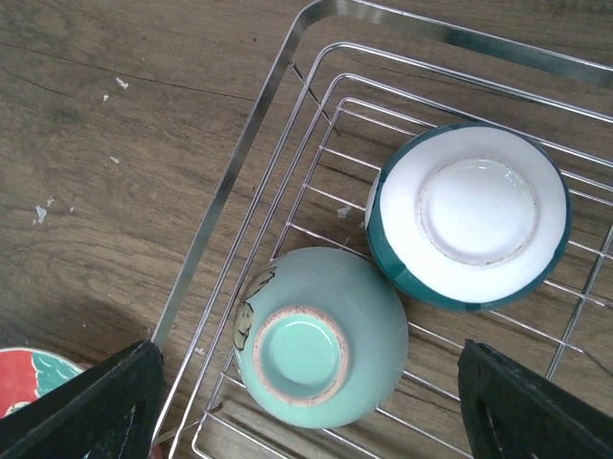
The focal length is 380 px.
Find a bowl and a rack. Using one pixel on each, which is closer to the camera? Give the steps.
Bowl: at (322, 330), depth ≈ 19.6 cm
Rack: at (350, 107), depth ≈ 29.5 cm
Depths: 19.6 < 29.5
Closer: bowl
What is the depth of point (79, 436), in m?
0.062
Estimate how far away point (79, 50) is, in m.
0.346
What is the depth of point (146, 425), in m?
0.086
